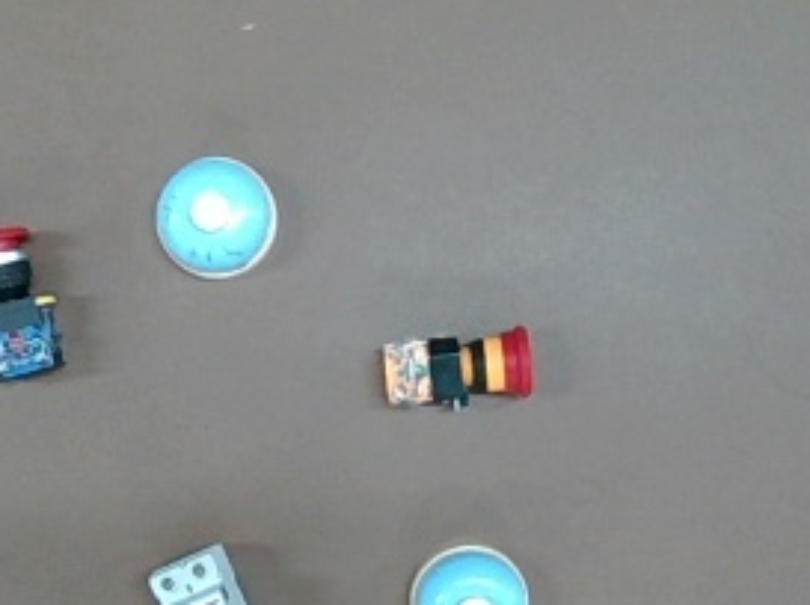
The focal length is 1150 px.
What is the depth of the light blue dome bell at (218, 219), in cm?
58.9
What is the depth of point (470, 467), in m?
0.63
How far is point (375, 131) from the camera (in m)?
0.62
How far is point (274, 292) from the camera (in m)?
0.62
